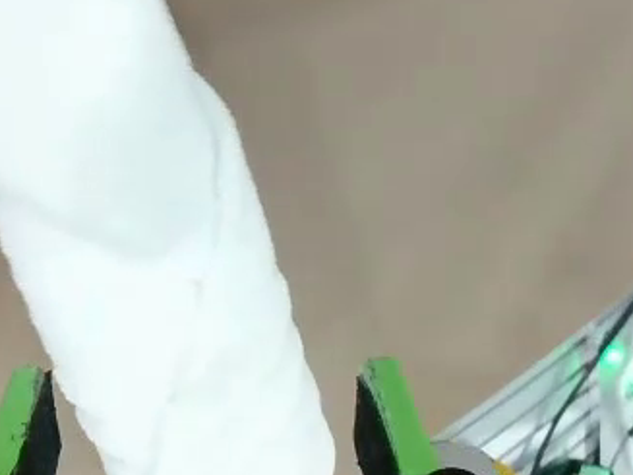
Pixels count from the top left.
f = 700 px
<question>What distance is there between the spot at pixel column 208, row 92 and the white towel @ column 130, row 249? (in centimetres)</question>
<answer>5.7</answer>
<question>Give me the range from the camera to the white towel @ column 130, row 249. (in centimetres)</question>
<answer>19.0</answer>
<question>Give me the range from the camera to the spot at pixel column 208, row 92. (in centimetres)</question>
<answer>21.3</answer>
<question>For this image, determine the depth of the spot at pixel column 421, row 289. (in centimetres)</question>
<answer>33.8</answer>
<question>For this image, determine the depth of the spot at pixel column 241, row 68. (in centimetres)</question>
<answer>27.0</answer>
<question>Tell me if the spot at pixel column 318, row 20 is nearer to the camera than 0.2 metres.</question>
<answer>No.</answer>
